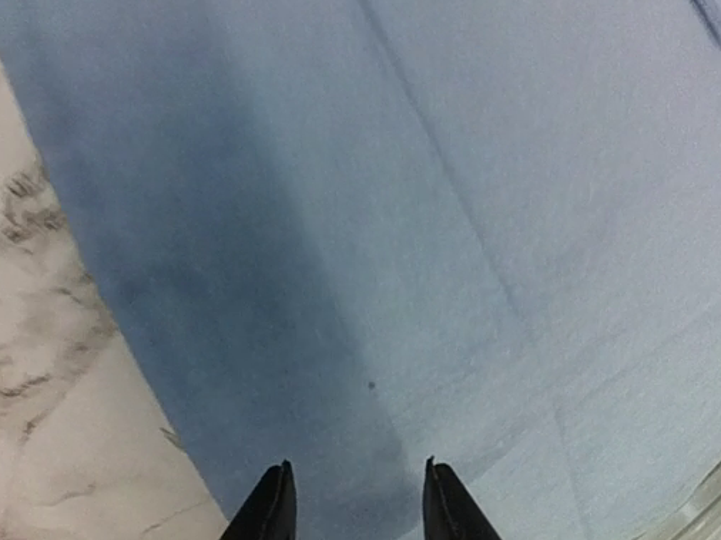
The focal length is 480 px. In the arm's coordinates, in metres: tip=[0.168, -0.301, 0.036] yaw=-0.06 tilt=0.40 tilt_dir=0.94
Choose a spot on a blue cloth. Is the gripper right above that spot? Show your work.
Blue cloth: at (423, 167)
Where the gripper would land: (334, 426)
Offset right in the image ~ 0.025 m
Offset up in the image ~ 0.068 m
Image right, in the arm's axes = (cos(yaw), sin(yaw)) = (cos(-0.06), sin(-0.06)) = (0.998, -0.060)
Image up, in the arm's axes = (-sin(yaw), cos(yaw)) = (0.060, 0.998)
Move = offset right * image right + offset up * image up = 0.025 * (0.998, -0.060) + 0.068 * (0.060, 0.998) = (0.029, 0.066) m
Target = tip + move = (0.168, -0.301) + (0.029, 0.066) = (0.197, -0.235) m
Distance to move = sqrt(0.029**2 + 0.066**2) = 0.072 m
Lined up (within 0.02 m)? 0.072 >= 0.02, so no
